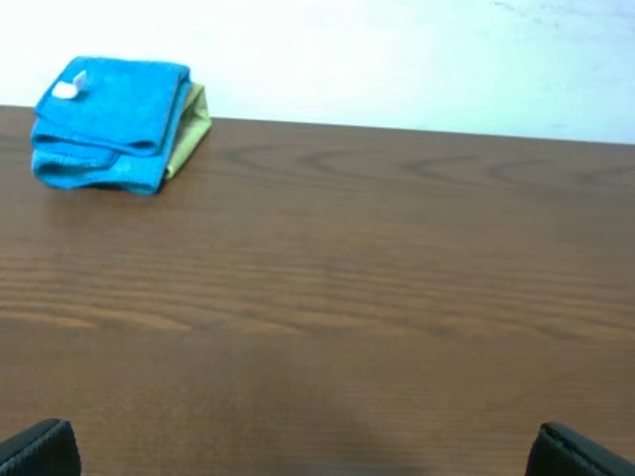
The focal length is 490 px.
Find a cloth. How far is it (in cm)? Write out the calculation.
Pixel: (105, 131)
Opposite edges: (36, 119), (175, 129)
Size in pixels = √((175 - 36)² + (129 - 119)²) = 139 px
Real size ≈ 11.9 cm
Depth = focal length · real size / size in pixels = 490 · 11.9 / 139 = 41.9 cm
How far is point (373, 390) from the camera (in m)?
0.30
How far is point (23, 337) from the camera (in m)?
0.31
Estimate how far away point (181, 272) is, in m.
0.37
